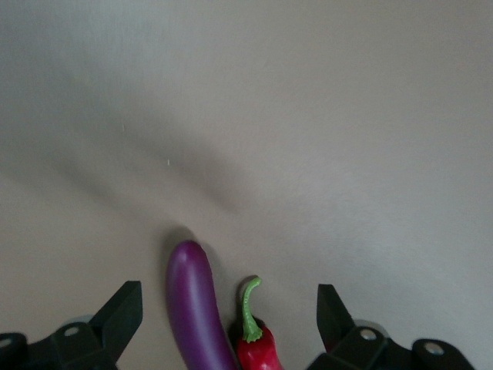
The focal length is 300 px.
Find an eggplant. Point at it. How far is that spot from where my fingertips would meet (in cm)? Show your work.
Where the fingertips would meet: pixel (230, 301), depth ≈ 16.4 cm
Eggplant: pixel (199, 334), depth ≈ 22.9 cm
Ahead = object depth - fingertip depth = 22.9 - 16.4 = 6.5 cm
Right of the fingertips ≈ -2.8 cm
Down from the fingertips ≈ 5.1 cm
Straight-line distance = √(ahead² + right² + down²) = √(6.5² + (-2.8)² + 5.1²) = 8.7 cm
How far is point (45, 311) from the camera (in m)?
0.255
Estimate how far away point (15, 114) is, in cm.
22.4
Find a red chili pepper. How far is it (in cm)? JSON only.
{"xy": [256, 348], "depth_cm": 24.4}
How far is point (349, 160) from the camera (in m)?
0.249
